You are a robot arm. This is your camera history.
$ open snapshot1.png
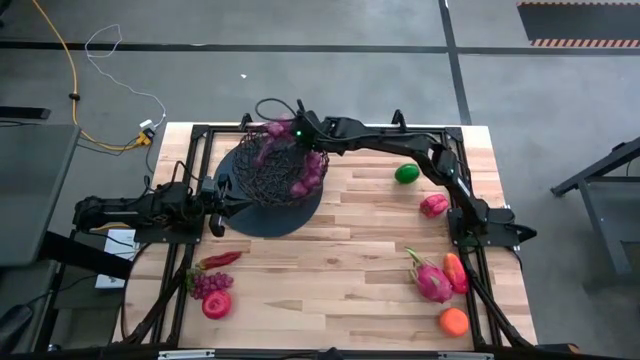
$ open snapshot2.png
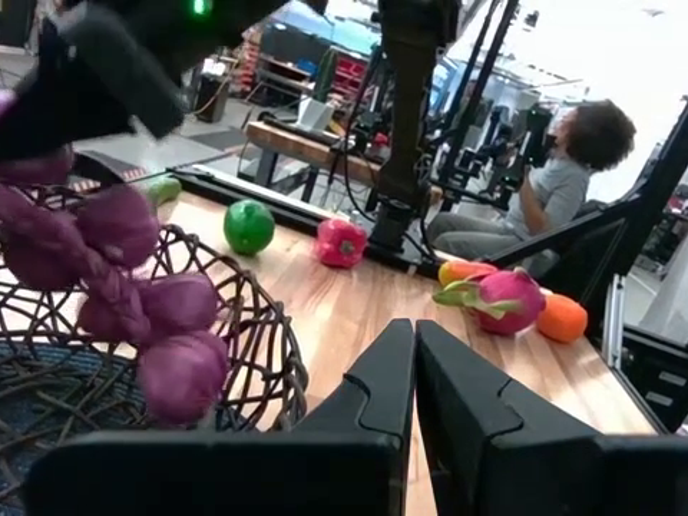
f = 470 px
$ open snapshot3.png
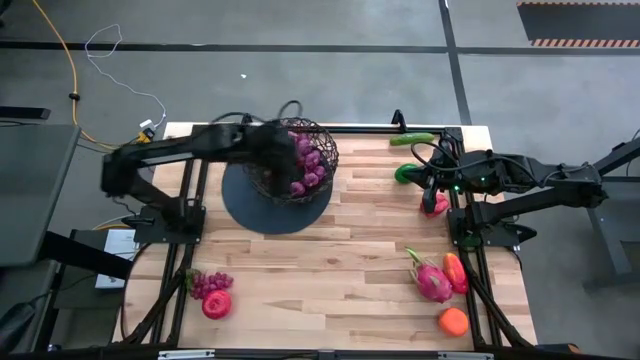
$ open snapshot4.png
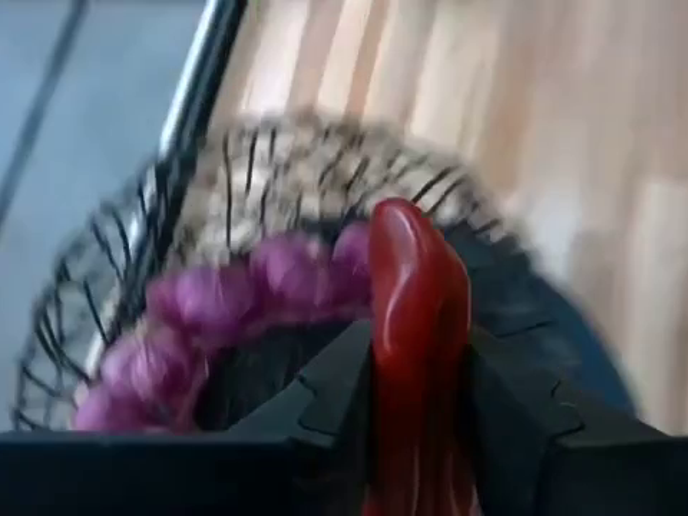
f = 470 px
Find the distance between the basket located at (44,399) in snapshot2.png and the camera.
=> Approx. 12.1 inches.
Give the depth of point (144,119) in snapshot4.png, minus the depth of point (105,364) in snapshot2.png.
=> 49.4 inches.
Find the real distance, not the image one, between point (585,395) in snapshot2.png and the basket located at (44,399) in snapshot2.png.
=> Approx. 22.0 inches.
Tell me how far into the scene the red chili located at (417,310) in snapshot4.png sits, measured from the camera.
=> Approx. 3.2 inches.
